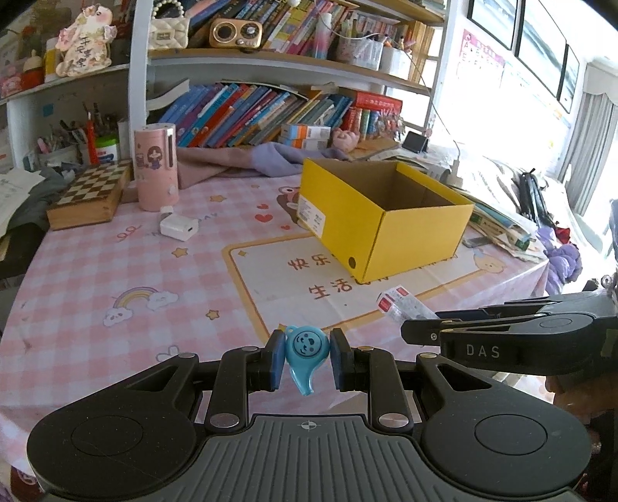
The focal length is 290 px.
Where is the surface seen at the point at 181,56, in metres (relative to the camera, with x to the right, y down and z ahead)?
(-0.327, -0.534, 0.533)

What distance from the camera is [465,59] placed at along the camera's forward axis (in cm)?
109.7

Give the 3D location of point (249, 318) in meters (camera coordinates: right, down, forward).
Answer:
(-0.073, 0.062, 0.334)

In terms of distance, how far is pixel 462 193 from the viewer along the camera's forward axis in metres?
0.703

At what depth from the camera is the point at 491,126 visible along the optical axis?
4.816ft

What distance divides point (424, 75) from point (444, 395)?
1153 mm

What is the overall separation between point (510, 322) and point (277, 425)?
13.4cm

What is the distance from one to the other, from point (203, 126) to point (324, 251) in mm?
543

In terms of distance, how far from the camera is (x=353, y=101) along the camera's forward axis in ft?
2.898

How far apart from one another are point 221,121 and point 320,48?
361mm

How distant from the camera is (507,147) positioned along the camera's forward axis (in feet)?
5.419

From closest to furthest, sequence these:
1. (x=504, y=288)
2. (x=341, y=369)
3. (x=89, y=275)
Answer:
(x=341, y=369)
(x=89, y=275)
(x=504, y=288)

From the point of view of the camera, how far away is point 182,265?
392 millimetres

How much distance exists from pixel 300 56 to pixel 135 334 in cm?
75.1

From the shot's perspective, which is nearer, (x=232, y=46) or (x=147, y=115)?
(x=232, y=46)

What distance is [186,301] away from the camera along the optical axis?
0.338 meters

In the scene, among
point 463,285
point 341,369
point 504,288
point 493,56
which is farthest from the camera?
point 493,56

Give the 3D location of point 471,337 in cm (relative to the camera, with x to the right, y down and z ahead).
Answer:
(7.9, 3.5, 12.3)

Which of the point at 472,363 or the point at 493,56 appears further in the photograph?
the point at 493,56

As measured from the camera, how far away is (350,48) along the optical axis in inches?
25.93

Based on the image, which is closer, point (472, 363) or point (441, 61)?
point (472, 363)

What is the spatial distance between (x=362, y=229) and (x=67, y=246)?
0.505 metres

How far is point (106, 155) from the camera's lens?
0.597 metres
